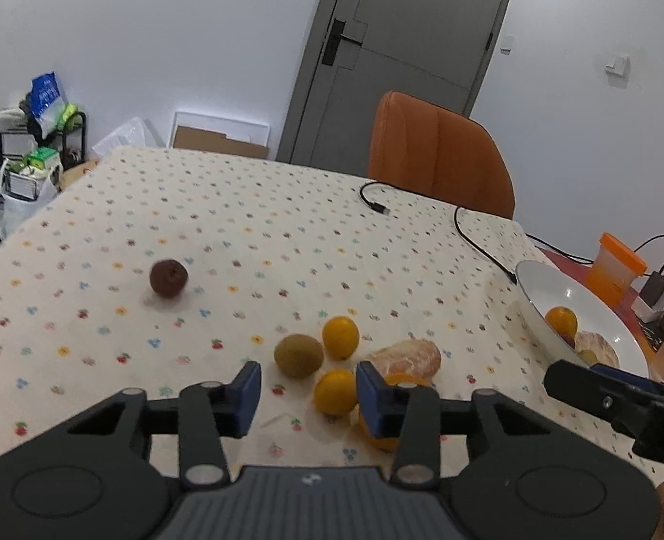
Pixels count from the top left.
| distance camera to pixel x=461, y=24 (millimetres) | 1399 |
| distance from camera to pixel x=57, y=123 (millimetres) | 1189 |
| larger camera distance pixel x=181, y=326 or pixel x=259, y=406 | pixel x=181, y=326 |
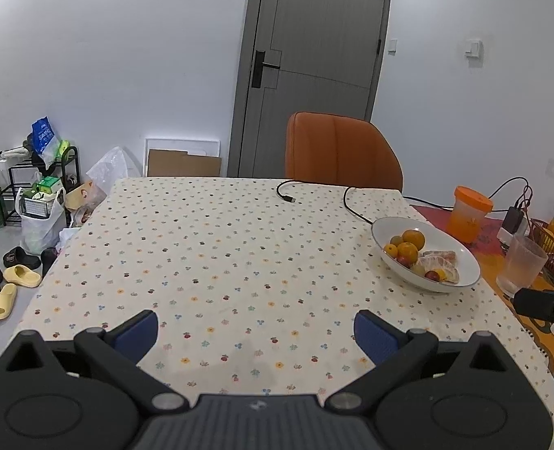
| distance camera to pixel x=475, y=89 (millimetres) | 992 |
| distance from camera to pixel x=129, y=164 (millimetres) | 1583 |
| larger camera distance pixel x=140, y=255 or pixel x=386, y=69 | pixel x=386, y=69 |
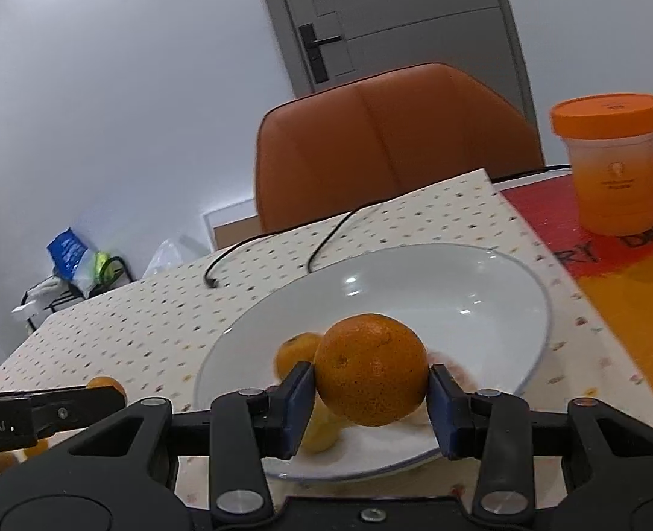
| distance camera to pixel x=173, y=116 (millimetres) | 1703 |
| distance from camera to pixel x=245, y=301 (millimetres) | 431 |
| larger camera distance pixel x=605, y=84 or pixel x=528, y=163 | pixel x=605, y=84 |
